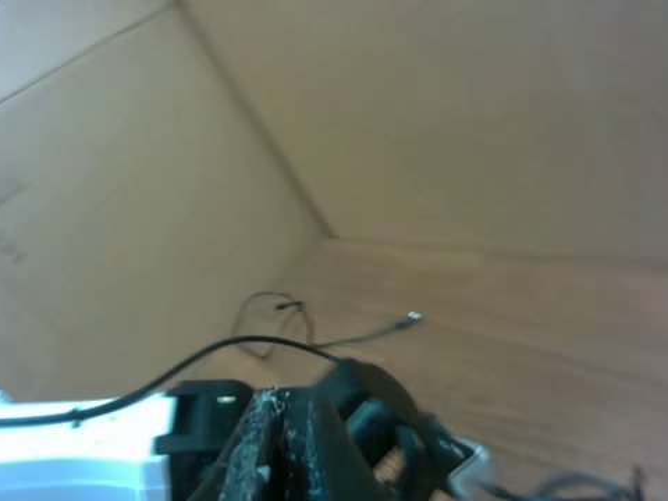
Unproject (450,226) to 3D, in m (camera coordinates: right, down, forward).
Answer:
(0.206, -0.044, 0.823)

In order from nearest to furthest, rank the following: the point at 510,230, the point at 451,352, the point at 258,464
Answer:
the point at 258,464, the point at 451,352, the point at 510,230

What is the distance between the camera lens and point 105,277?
91.6 centimetres

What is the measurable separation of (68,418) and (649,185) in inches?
24.09

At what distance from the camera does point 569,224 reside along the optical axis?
641 mm

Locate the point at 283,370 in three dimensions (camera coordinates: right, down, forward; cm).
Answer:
(-9.8, 22.9, 85.7)

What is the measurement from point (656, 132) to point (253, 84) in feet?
2.416

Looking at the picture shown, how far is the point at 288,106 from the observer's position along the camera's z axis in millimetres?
928

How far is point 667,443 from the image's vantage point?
44.3cm

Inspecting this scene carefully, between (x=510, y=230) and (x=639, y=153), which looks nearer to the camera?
(x=639, y=153)

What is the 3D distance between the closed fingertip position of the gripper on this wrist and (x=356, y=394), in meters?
0.213

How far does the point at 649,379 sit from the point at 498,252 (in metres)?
0.316

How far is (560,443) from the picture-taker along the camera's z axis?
49.3 cm

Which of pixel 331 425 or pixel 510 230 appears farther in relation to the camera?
pixel 510 230

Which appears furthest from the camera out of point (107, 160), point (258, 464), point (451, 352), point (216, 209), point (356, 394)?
point (216, 209)

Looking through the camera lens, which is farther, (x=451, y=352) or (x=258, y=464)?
(x=451, y=352)

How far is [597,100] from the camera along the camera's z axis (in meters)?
0.504

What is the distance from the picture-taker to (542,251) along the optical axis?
0.708 metres

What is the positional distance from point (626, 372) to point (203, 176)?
859mm

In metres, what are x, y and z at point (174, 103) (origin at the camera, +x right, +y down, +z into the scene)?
(-0.356, -0.328, 0.981)

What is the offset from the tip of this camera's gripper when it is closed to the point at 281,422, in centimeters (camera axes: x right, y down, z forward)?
(-0.2, -0.5, -1.8)

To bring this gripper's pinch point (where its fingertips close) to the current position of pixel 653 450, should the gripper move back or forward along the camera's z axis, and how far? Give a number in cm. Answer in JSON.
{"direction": "forward", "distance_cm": 35.0}

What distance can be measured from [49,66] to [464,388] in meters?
0.942

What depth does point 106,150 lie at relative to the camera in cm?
90.8

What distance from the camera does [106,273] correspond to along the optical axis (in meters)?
0.917

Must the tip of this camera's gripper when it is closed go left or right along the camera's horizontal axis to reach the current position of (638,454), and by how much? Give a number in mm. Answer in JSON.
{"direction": "right", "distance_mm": 295}

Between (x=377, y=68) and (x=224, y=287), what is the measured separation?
614 mm
